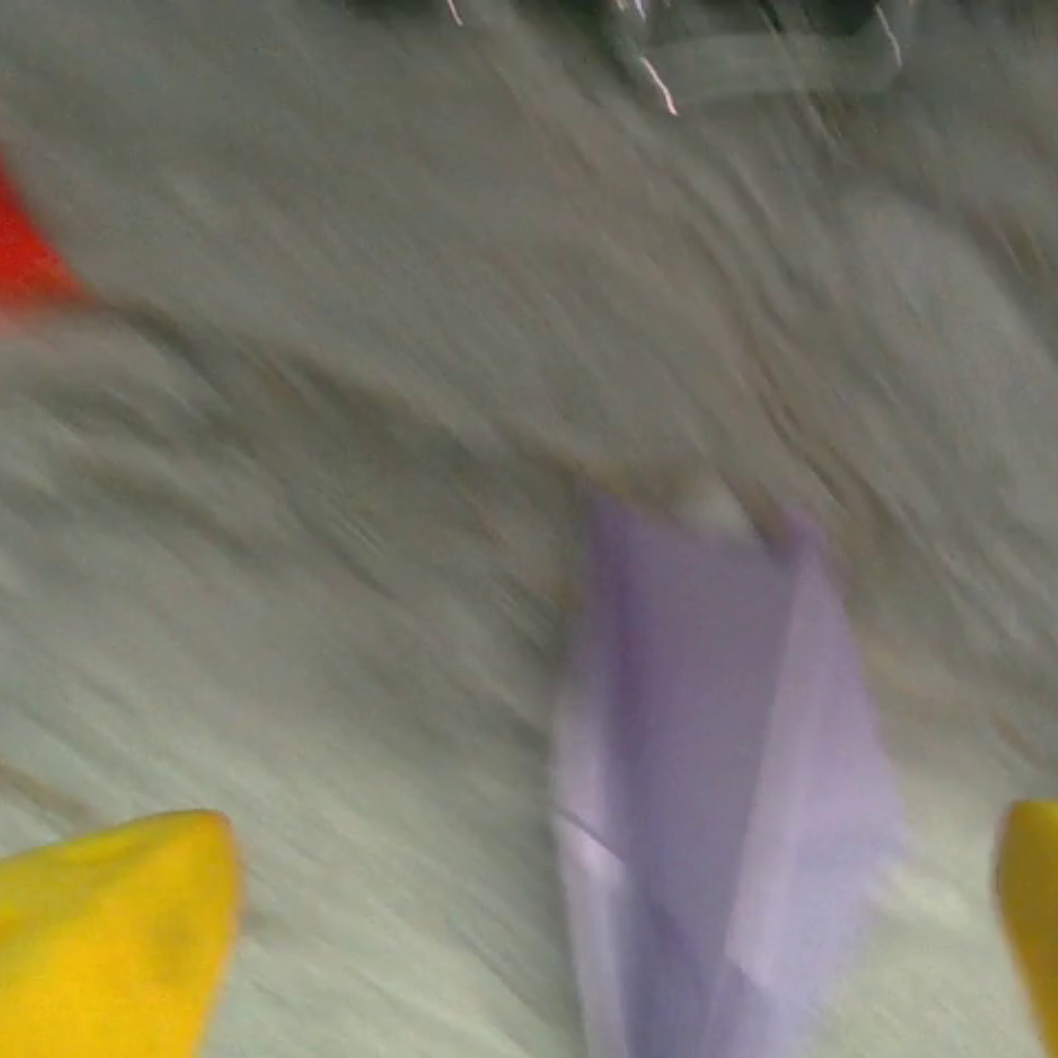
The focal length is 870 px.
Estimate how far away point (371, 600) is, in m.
0.240
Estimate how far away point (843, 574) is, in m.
0.267
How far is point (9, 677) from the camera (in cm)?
22.0
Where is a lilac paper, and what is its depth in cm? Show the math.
Pixel: (728, 821)
Edges: (556, 779), (891, 779)
Size in pixels = 891 − 556 = 335 px
Real size ≈ 10.0 cm
Depth = focal length × real size ÷ size in pixels = 870 × 10.0 ÷ 335 = 26.0 cm
